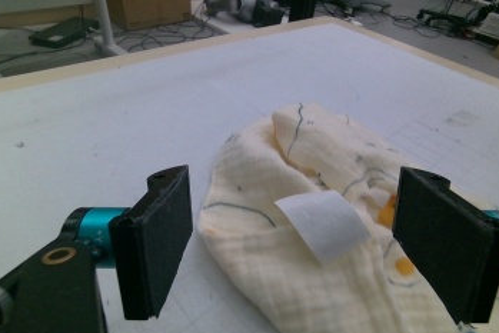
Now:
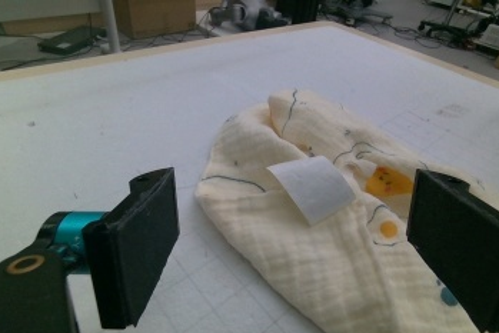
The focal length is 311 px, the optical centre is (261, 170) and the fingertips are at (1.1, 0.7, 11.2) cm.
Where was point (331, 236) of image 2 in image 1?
[344, 278]
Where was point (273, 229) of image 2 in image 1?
[283, 271]
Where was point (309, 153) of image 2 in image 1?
[318, 180]
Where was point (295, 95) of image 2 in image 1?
[300, 111]
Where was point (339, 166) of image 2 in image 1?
[351, 199]
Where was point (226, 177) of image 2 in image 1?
[230, 205]
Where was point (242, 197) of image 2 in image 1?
[248, 236]
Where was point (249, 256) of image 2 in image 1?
[258, 302]
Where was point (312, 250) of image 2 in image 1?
[325, 295]
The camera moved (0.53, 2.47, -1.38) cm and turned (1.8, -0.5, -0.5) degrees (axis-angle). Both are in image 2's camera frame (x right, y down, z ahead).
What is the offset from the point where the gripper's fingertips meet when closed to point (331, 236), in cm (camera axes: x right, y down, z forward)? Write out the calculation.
In image 1: (344, 278)
Lens distortion: small
With the camera's turn undone = (344, 278) rotated by (-1.8, 0.5, 0.5) degrees = (347, 290)
Disparity in y = 290 - 236 = 54 px
Pixels from centre = 290 - 170 = 120 px
Depth = (focal length × move down - pixels from centre × move ahead) / disparity = (311 × 2.47 - 120 × (-1.38)) / 54 = (768.17 - (-165.6)) / 54 = 933.77 / 54 = 17.3 cm
Right of the camera = (x - centre x) × depth / focal length = (331 - 261) × 17.3 / 311 = 3.9 cm
Down from the camera = (y - centre y) × depth / focal length = (236 - 170) × 17.3 / 311 = 3.7 cm
Offset = (right, down, depth) - fingertips = (3.9, 3.7, 17.3) - (1.1, 0.7, 11.2) = (2.8, 3.0, 6.1) cm
Would the fingertips close on that exact spot? no
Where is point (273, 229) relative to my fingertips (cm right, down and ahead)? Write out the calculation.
In image 1: (283, 271)
Lens distortion: small
With the camera's turn undone = (283, 271) rotated by (-1.8, 0.5, 0.5) degrees = (285, 282)
Disparity in y = 282 - 229 = 53 px
Pixels from centre = 282 - 170 = 112 px
Depth = (focal length × move down - pixels from centre × move ahead) / disparity = (311 × 2.47 - 112 × (-1.38)) / 53 = (768.17 - (-154.56)) / 53 = 922.73 / 53 = 17.4 cm
Right of the camera = (x - centre x) × depth / focal length = (273 - 261) × 17.4 / 311 = 0.7 cm
Down from the camera = (y - centre y) × depth / focal length = (229 - 170) × 17.4 / 311 = 3.3 cm
Offset = (right, down, depth) - fingertips = (0.7, 3.3, 17.4) - (1.1, 0.7, 11.2) = (-0.4, 2.6, 6.2) cm
Would the fingertips close on that exact spot? no
